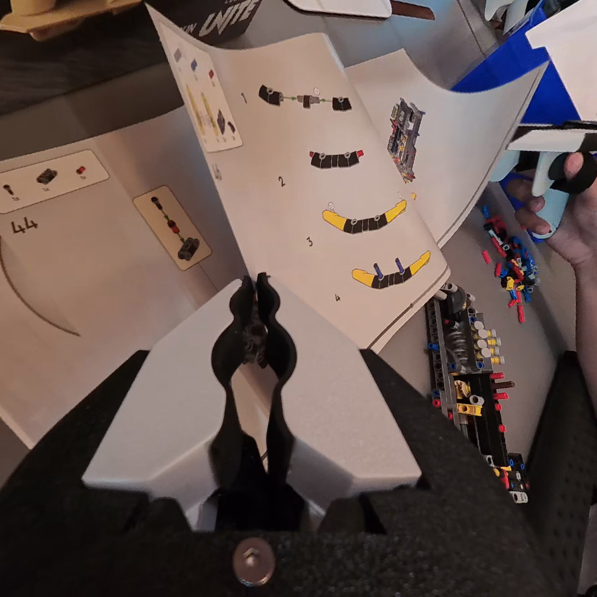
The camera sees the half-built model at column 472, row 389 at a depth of 30cm.
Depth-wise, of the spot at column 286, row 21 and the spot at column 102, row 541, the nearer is the spot at column 102, row 541.
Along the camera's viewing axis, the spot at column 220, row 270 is 20cm out.
